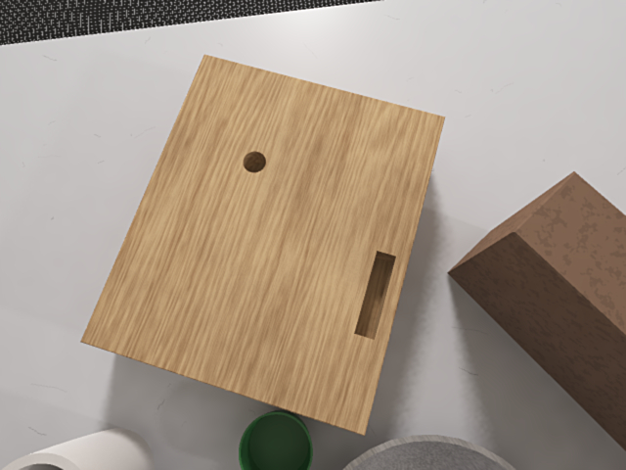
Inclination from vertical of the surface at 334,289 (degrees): 90
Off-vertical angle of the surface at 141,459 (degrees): 2
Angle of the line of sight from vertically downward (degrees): 15
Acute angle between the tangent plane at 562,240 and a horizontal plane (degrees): 0
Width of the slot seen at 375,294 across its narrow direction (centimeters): 1
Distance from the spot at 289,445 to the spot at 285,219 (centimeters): 13
